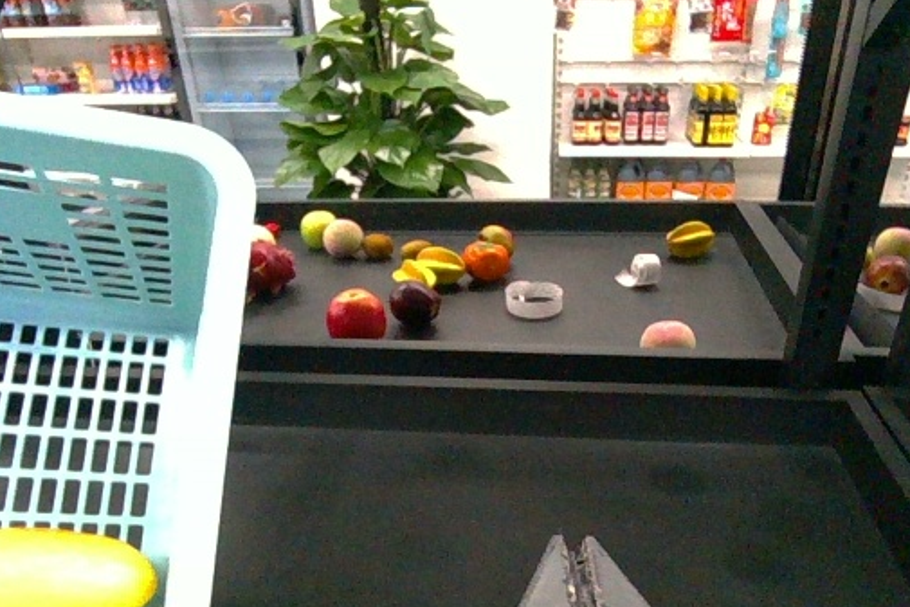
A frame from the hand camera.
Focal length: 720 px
the yellow mango at <9, 577> horizontal side vs hand	left
fingertips to the basket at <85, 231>	40 cm
TCP to the yellow mango at <9, 577> along tool axis	21 cm
